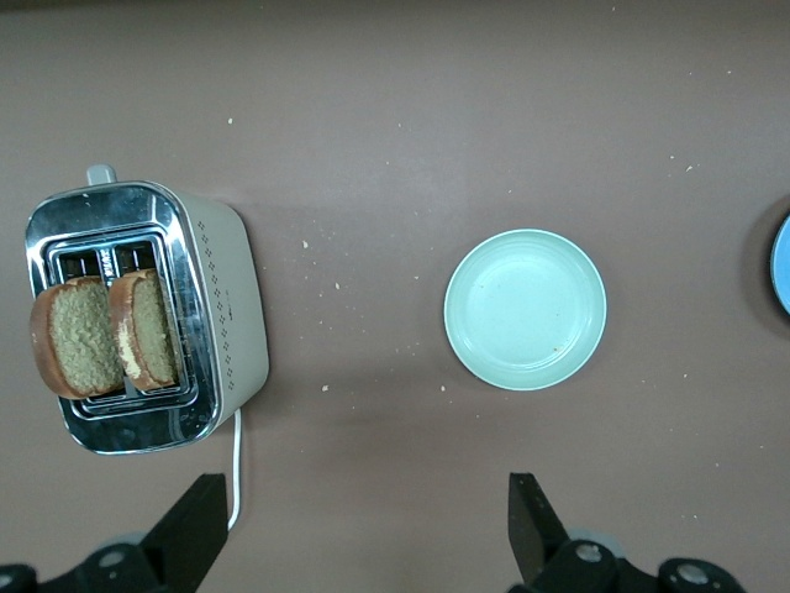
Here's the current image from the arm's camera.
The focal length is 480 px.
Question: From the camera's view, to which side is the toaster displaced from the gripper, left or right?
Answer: Left

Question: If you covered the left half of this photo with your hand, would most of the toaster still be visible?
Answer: No

